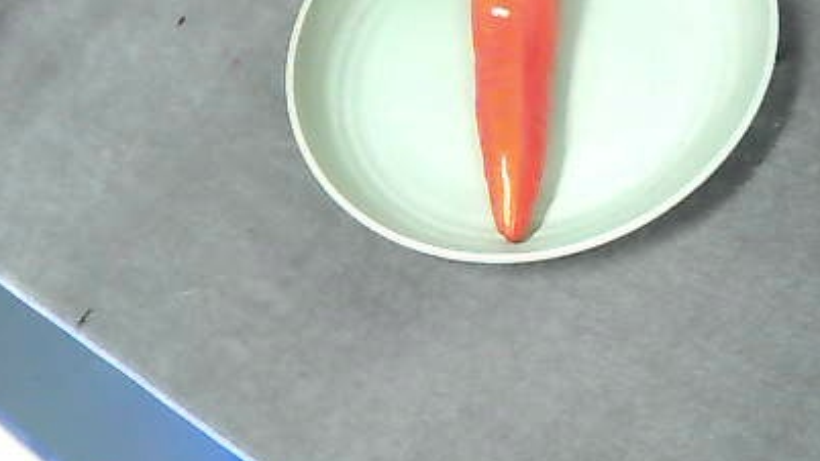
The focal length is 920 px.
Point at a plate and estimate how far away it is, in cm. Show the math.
Position in the image: (649, 92)
Edge pixels: (284, 80), (775, 53)
Size in pixels = √((775 − 284)² + (80 − 53)²) = 492 px
Actual size ≈ 19.8 cm
Depth = focal length × actual size ÷ size in pixels = 920 × 19.8 ÷ 492 = 37.0 cm
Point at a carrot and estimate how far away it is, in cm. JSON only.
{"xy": [517, 60], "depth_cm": 36.4}
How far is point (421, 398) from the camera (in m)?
0.364
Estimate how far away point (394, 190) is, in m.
0.390
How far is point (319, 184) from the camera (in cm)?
40.8
